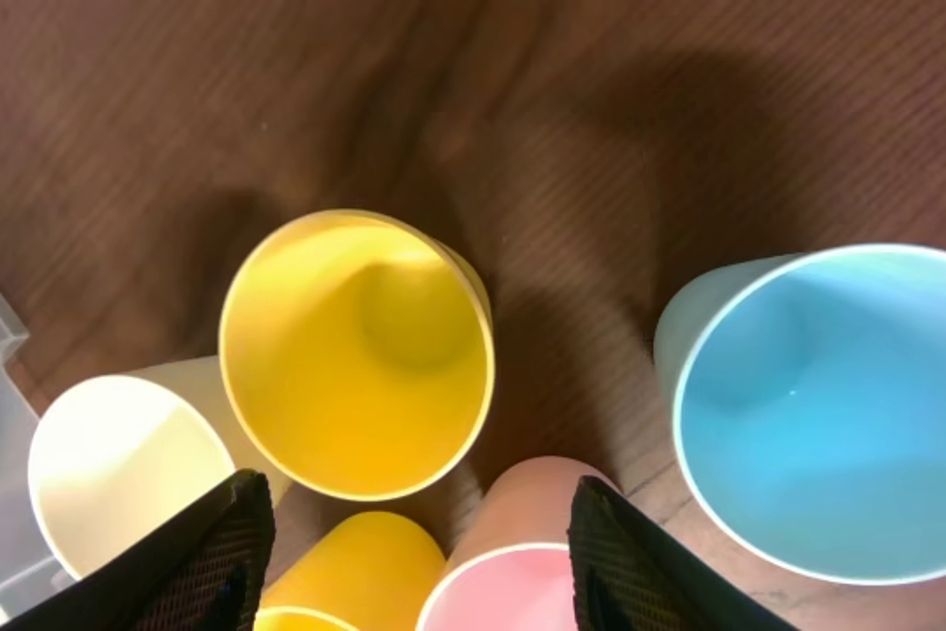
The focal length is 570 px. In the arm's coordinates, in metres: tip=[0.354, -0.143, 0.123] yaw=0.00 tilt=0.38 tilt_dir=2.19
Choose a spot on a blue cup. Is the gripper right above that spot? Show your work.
Blue cup: at (817, 344)
Where the gripper would land: (462, 421)
Offset right in the picture ≈ 0.112 m
Offset up in the picture ≈ 0.013 m
Picture right, in the arm's axes = (cos(yaw), sin(yaw)) = (cos(0.00), sin(0.00)) = (1.000, 0.000)
Picture up, in the arm's axes = (-sin(yaw), cos(yaw)) = (0.000, 1.000)
Move = offset right · picture right + offset up · picture up = 0.112 · (1.000, 0.000) + 0.013 · (0.000, 1.000) = (0.112, 0.013) m
Target = tip + move = (0.354, -0.143) + (0.112, 0.013) = (0.466, -0.130) m
Distance to move = √(0.112² + 0.013²) = 0.113 m
Lined up (within 0.02 m)? 0.113 ≥ 0.02, so no
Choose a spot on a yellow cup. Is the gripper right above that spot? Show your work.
Yellow cup: at (358, 318)
Where the gripper would land: (462, 421)
Offset right in the picture ≈ -0.053 m
Offset up in the picture ≈ 0.016 m
Picture right, in the arm's axes = (cos(yaw), sin(yaw)) = (cos(0.00), sin(0.00)) = (1.000, 0.000)
Picture up, in the arm's axes = (-sin(yaw), cos(yaw)) = (0.000, 1.000)
Move = offset right · picture right + offset up · picture up = -0.053 · (1.000, 0.000) + 0.016 · (0.000, 1.000) = (-0.053, 0.016) m
Target = tip + move = (0.354, -0.143) + (-0.053, 0.016) = (0.301, -0.127) m
Distance to move = √((-0.053)² + 0.016²) = 0.055 m
Lined up (within 0.02 m)? 0.055 ≥ 0.02, so no
